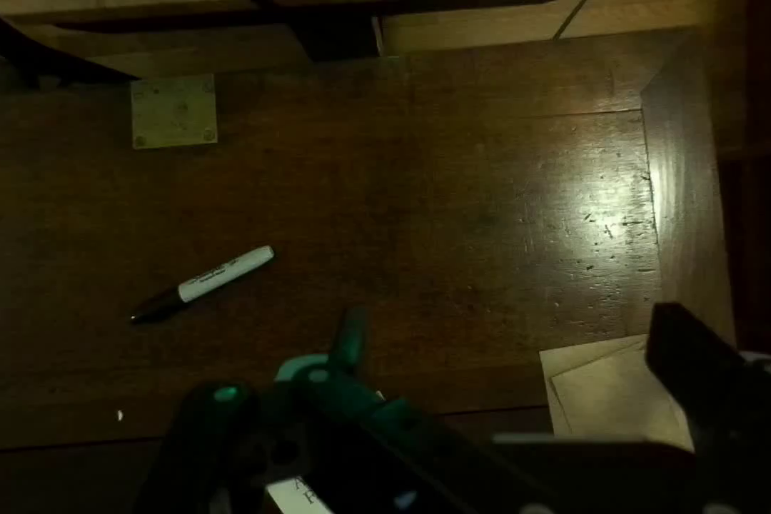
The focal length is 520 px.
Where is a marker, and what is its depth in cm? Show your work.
Location: (170, 300)
Edge pixels: (131, 321), (272, 251)
Span in the image = √((272 - 131)² + (321 - 251)²) = 157 px
Physical span ≈ 14.5 cm
Depth = focal length · physical span / span in the image = 520 · 14.5 / 157 = 48.0 cm
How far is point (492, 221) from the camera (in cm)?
46.2
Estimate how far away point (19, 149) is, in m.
0.470
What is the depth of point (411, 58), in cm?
46.0
